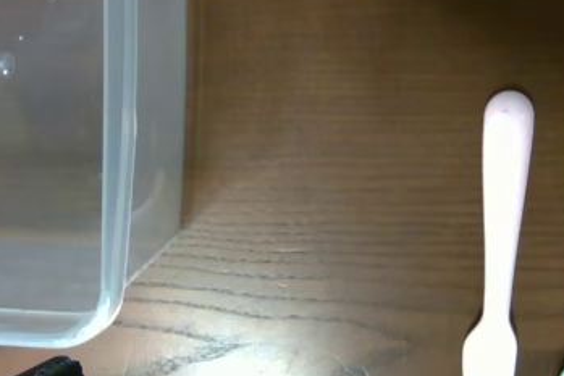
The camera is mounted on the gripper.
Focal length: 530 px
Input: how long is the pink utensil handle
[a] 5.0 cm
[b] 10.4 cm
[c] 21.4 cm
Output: [b]
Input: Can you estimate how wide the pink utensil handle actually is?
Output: 1.8 cm
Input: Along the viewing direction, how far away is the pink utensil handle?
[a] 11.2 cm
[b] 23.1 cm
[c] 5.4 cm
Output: [b]
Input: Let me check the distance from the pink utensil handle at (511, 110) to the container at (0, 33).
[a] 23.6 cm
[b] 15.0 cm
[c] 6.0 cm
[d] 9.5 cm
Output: [a]
